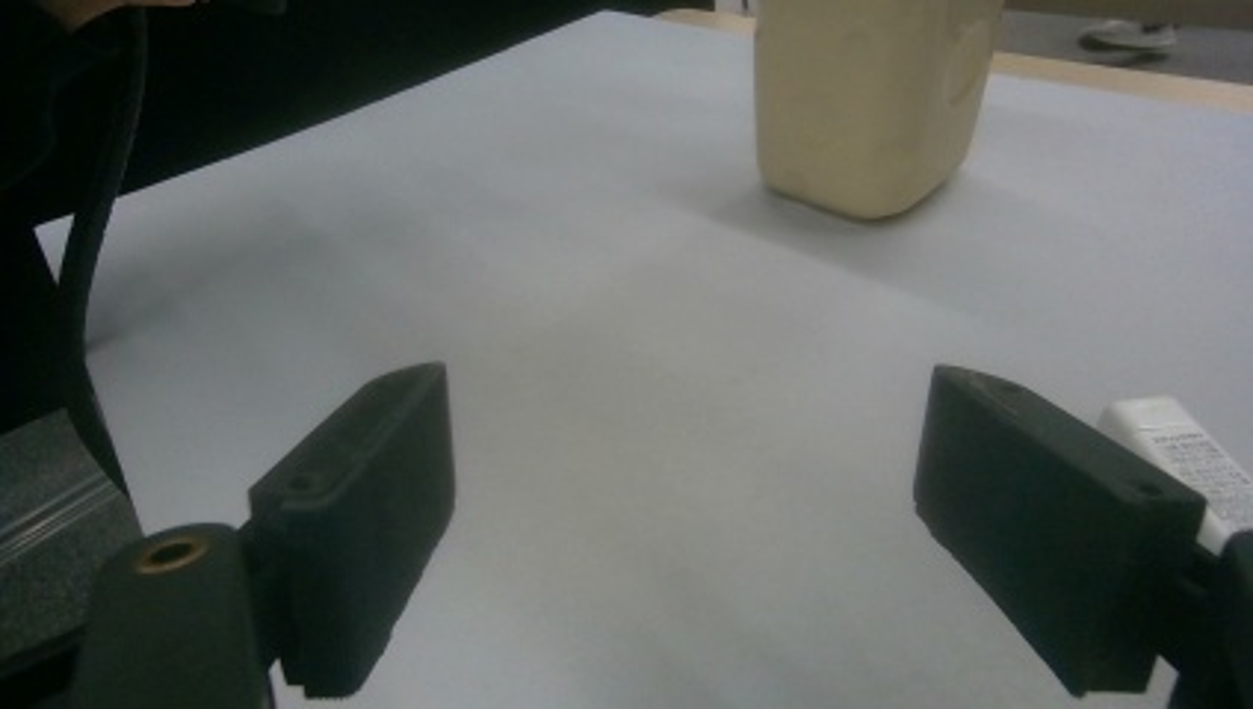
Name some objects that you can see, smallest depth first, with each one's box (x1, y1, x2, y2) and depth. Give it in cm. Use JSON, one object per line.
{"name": "white plastic box", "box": [1099, 396, 1253, 555], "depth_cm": 17.2}
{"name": "beige plastic container", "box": [757, 0, 1002, 219], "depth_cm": 26.1}

